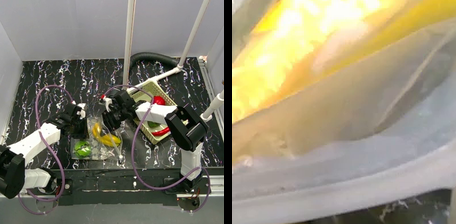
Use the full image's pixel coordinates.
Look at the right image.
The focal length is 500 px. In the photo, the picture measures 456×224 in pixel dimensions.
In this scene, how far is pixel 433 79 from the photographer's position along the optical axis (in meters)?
0.114

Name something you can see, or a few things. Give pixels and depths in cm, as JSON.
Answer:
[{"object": "white zip strip", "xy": [297, 167], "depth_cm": 10.3}]

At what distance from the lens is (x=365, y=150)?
0.105m

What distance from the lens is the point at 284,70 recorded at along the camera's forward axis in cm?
12.0

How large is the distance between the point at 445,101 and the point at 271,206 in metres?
0.043

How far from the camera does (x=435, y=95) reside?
0.366ft

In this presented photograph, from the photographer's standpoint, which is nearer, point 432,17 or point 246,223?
point 246,223

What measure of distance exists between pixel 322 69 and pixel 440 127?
31 mm

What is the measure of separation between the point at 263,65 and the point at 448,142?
0.048 metres

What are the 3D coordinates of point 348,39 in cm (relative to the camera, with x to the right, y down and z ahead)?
(0.1, -1.7, 11.8)

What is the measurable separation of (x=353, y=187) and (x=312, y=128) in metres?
0.022

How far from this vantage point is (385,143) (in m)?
0.106

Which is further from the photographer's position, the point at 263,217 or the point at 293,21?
the point at 293,21

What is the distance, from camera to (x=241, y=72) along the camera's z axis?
4.87 inches

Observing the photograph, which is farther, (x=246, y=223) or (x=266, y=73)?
(x=266, y=73)

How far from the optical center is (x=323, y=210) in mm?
96

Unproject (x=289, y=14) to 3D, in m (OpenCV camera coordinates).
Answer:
(-0.014, -0.024, 0.123)

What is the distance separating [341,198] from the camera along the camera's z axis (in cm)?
9.6
